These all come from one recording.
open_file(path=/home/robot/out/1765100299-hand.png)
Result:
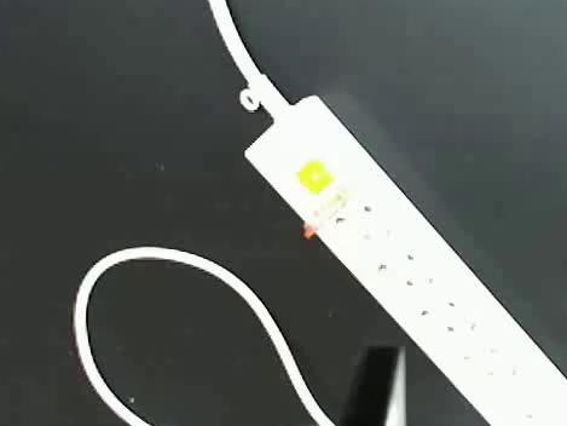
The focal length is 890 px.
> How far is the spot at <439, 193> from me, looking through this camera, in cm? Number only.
58.4
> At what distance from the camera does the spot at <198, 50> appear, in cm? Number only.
61.2
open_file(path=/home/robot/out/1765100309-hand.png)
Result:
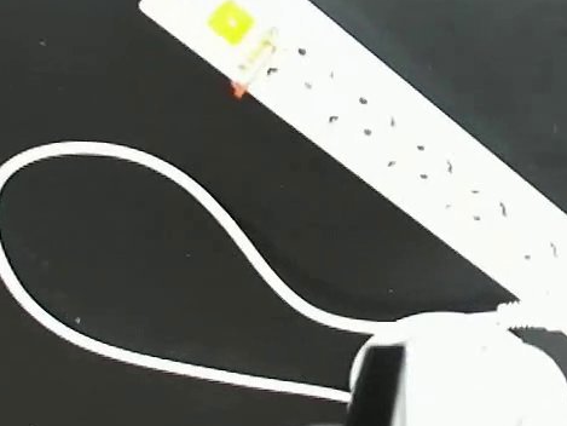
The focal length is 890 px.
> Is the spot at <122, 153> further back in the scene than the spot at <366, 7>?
Yes.
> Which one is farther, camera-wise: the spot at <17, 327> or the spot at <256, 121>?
spot at <17, 327>
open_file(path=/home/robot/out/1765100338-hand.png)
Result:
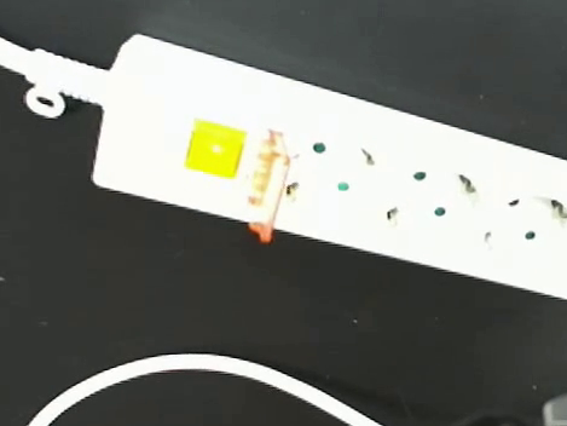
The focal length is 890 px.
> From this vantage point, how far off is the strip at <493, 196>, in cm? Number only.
36.1
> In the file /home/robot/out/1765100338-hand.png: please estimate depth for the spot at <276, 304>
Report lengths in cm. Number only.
41.8
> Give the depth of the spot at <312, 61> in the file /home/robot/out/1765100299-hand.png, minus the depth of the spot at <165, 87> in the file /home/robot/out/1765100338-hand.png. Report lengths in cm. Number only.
24.7
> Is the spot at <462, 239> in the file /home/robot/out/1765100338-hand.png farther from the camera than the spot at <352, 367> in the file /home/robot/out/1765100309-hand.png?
No.
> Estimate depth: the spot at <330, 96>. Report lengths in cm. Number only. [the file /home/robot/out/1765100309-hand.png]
50.5
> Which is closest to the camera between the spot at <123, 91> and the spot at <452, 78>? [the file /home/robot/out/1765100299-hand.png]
spot at <452, 78>
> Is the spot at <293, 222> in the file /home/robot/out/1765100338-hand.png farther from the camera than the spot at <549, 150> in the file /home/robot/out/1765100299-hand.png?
No.
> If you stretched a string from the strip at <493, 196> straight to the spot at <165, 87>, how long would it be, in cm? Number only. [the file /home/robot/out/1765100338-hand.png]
13.4
